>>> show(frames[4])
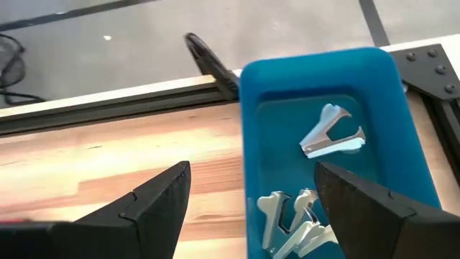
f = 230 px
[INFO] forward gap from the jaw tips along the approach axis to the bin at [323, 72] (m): 0.123
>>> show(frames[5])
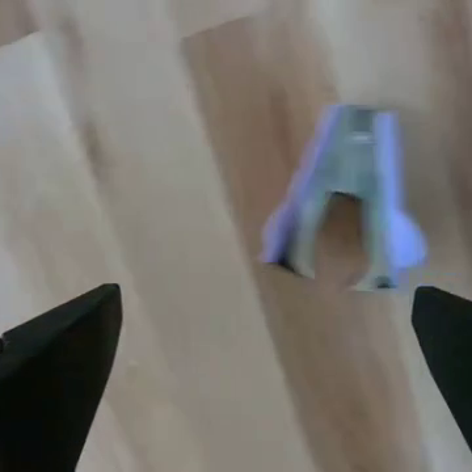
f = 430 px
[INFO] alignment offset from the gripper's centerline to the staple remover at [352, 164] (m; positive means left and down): -0.025, -0.033
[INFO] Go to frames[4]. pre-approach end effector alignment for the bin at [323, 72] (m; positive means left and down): -0.072, -0.031
